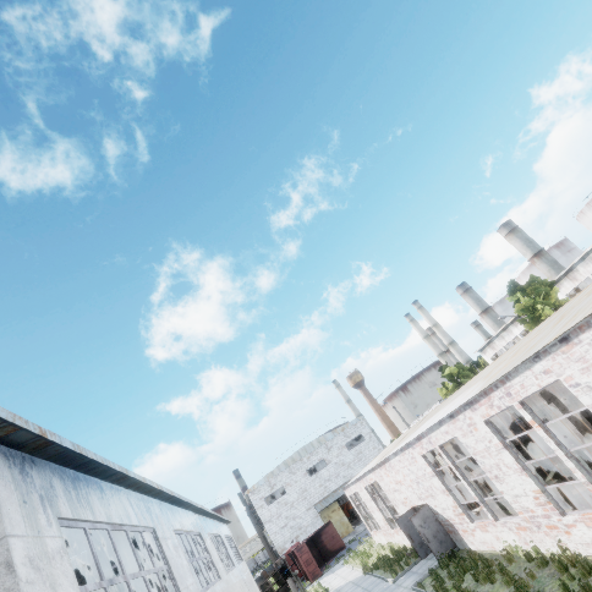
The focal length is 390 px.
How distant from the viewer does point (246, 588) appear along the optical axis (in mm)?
22349

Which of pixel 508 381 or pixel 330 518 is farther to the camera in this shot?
pixel 330 518

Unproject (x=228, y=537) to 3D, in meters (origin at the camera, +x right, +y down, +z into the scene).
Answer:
(-5.09, 18.36, 28.38)

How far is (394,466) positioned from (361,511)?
14496 millimetres

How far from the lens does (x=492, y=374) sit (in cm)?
1267

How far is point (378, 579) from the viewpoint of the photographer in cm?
2138

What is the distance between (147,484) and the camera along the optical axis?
33.8 feet

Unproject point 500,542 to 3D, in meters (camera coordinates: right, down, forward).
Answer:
(7.67, 9.28, 13.92)

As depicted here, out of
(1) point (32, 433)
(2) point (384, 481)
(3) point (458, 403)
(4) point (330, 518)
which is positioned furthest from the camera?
(4) point (330, 518)

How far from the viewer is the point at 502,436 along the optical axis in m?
11.6

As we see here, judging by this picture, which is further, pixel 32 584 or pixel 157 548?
pixel 157 548

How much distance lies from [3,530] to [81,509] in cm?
245

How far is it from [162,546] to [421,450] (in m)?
11.0

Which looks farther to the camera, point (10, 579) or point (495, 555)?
point (495, 555)

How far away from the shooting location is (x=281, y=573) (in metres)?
39.3

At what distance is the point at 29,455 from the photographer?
19.2 feet

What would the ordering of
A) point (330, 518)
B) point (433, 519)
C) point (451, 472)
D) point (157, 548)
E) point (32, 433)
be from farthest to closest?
point (330, 518)
point (451, 472)
point (433, 519)
point (157, 548)
point (32, 433)

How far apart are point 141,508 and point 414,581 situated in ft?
46.6

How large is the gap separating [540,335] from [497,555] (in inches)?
355

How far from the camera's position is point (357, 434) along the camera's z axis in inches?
2106

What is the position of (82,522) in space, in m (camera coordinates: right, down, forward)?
(-3.64, 3.91, 6.49)

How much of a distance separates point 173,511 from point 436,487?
11.1m

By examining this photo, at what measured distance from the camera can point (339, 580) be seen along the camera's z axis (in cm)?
2773
